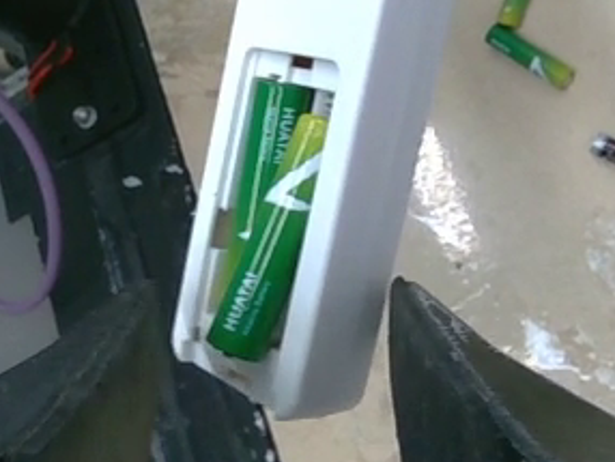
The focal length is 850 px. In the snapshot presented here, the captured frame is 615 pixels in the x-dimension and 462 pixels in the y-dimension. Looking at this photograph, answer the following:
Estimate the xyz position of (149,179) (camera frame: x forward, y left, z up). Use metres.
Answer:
(0.471, 0.089, 0.029)

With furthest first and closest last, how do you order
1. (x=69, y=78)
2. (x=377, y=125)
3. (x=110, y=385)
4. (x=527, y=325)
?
(x=69, y=78) → (x=527, y=325) → (x=377, y=125) → (x=110, y=385)

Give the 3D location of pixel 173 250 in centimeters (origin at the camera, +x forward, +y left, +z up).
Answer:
(45.9, 7.3, -1.0)

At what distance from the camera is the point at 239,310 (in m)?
0.143

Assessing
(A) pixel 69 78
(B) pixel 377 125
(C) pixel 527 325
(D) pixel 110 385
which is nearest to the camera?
(D) pixel 110 385

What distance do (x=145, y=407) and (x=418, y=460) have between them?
0.144 ft

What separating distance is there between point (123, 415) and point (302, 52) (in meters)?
0.065

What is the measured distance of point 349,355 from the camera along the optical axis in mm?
144

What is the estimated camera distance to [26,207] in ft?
1.666

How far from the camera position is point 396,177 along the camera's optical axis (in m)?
0.140

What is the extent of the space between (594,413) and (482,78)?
0.321 meters

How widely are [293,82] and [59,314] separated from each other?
37.5 centimetres

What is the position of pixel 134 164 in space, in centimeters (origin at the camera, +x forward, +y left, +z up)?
(47.7, 9.8, 3.8)

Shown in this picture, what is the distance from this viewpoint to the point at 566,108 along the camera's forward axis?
0.373m

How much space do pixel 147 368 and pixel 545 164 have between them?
27.7 centimetres

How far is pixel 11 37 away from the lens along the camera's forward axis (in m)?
0.482

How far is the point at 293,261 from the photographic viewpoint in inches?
5.57

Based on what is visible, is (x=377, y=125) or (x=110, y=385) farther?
(x=377, y=125)

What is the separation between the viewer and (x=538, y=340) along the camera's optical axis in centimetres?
36.9

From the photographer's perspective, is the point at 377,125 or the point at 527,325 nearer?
the point at 377,125

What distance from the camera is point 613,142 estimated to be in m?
0.355

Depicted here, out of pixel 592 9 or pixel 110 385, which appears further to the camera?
pixel 592 9
